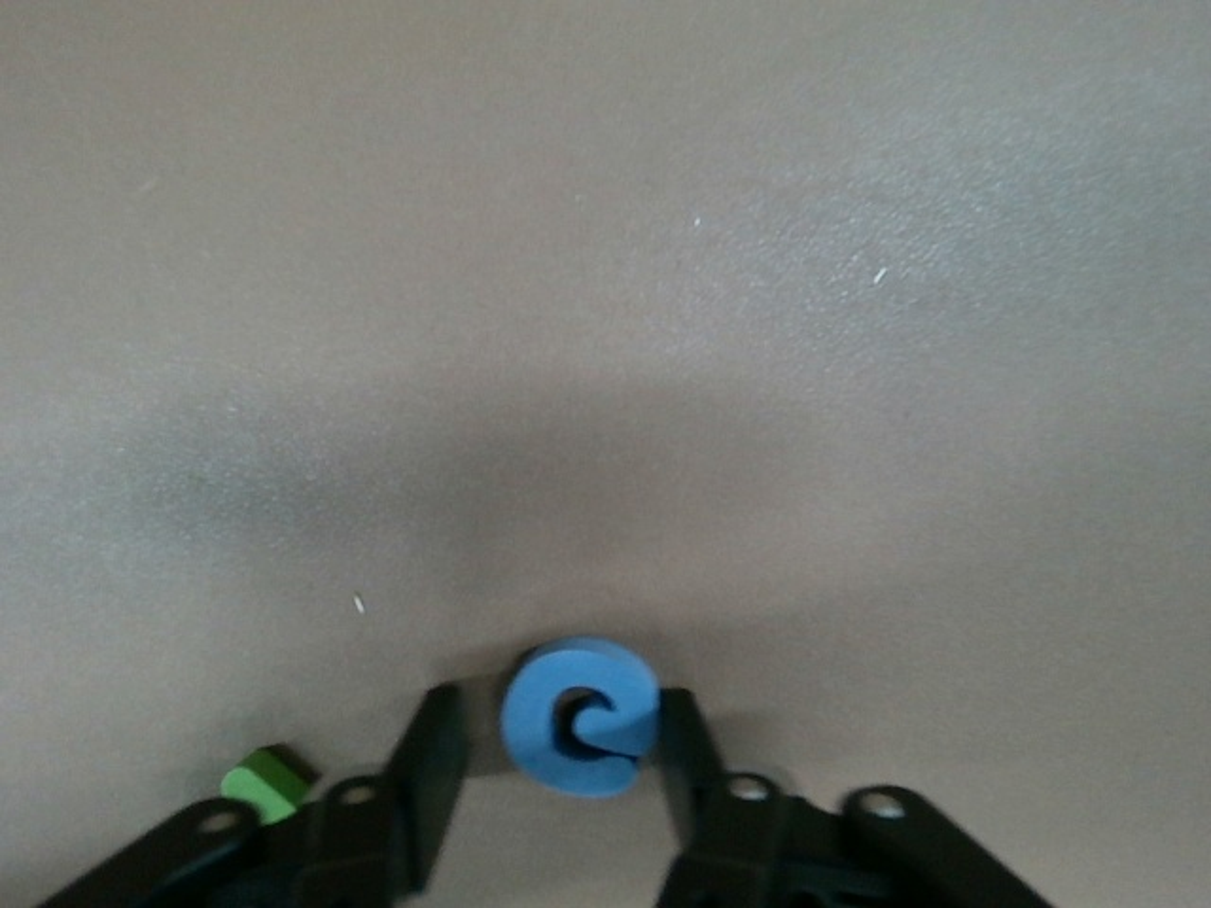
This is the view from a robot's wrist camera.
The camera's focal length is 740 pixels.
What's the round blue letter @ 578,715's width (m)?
0.032 metres.
